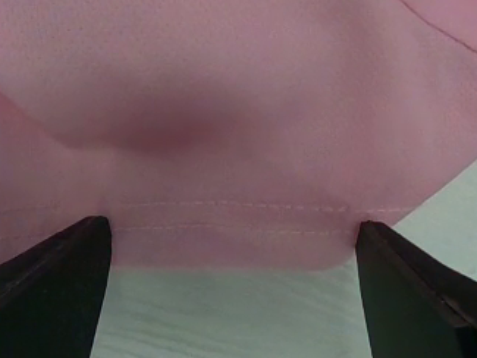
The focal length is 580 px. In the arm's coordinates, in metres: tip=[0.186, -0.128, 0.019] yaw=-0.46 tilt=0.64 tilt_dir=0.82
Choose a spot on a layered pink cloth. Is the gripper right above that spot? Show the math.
Layered pink cloth: pixel (238, 27)
Where the gripper would land: (228, 225)
Offset right in the image ~ 0.002 m
Offset up in the image ~ 0.052 m
Image right, in the arm's axes = (cos(yaw), sin(yaw)) = (cos(-0.46), sin(-0.46)) = (0.896, -0.444)
Image up, in the arm's axes = (-sin(yaw), cos(yaw)) = (0.444, 0.896)
Move = offset right * image right + offset up * image up = 0.002 * (0.896, -0.444) + 0.052 * (0.444, 0.896) = (0.025, 0.046) m
Target = tip + move = (0.186, -0.128) + (0.025, 0.046) = (0.211, -0.082) m
Length of the move = sqrt(0.025**2 + 0.046**2) = 0.052 m
Lined up (within 0.02 m)? 0.052 >= 0.02, so no
